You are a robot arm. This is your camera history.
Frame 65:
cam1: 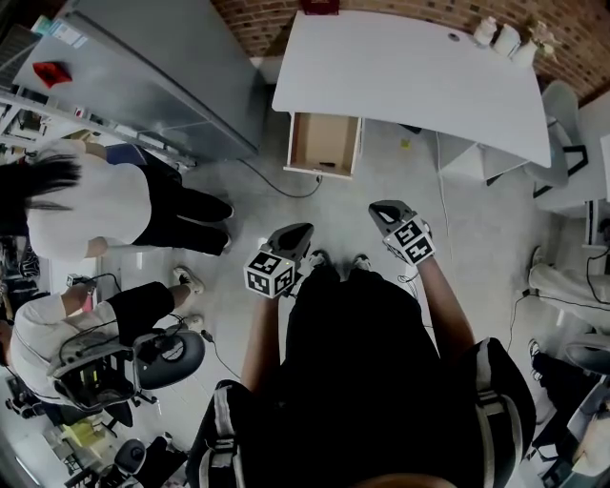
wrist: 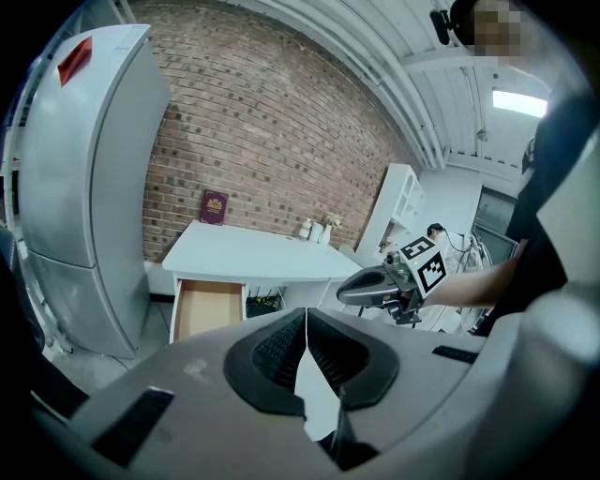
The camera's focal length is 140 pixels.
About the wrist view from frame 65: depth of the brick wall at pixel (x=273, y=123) 826 mm
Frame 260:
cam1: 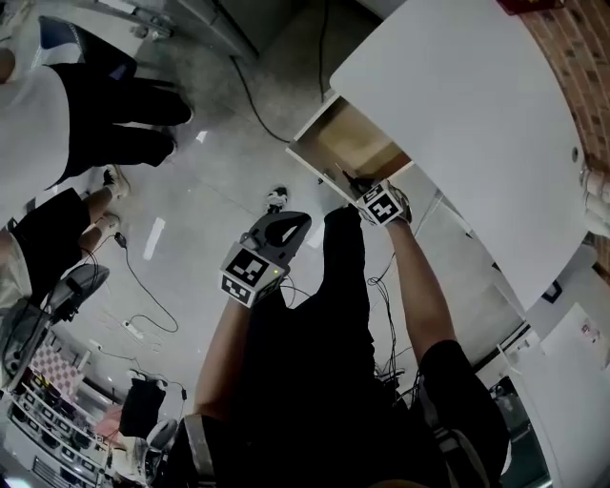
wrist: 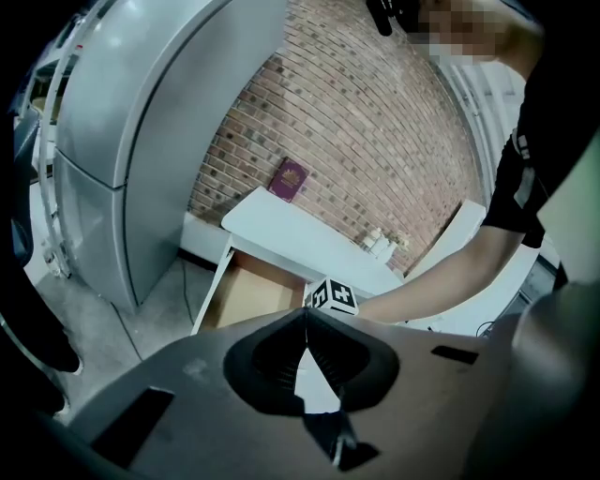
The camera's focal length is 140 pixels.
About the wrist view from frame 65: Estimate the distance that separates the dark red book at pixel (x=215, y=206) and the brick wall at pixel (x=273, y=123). 710 mm
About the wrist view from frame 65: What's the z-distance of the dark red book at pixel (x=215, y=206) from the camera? 838 mm
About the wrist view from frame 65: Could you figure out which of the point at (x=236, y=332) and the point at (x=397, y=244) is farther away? the point at (x=397, y=244)
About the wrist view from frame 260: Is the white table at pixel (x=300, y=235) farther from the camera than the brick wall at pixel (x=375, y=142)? no
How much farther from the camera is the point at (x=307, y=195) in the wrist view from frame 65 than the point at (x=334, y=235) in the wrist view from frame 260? 338 mm
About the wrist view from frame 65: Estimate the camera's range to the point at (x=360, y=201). 1546 mm
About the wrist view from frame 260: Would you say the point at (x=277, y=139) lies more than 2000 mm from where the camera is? no
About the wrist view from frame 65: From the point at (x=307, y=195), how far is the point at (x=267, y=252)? 655 mm
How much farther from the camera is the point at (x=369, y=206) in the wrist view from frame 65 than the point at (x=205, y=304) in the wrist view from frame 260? 1364 mm
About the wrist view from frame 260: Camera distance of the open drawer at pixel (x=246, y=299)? 450 mm
